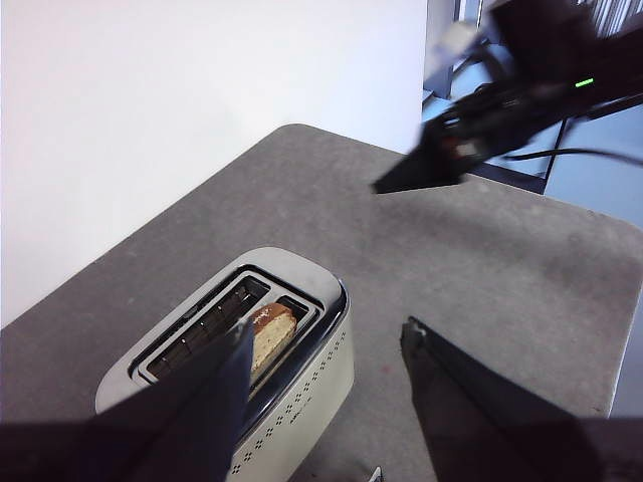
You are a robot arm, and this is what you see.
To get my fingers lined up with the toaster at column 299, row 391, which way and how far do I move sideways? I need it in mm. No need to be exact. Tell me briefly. Something like 28 mm left.
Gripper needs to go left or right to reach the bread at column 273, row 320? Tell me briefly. Hmm, left.
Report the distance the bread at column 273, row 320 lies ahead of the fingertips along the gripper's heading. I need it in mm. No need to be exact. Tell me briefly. Looks like 252 mm.
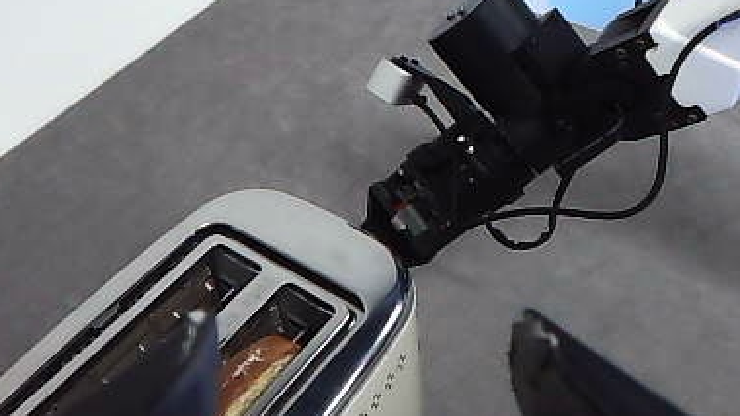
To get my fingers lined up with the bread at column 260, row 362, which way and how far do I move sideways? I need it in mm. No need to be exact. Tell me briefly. Something like 55 mm left.
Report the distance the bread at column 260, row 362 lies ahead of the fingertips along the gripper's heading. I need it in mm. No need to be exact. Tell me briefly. Looks like 275 mm.
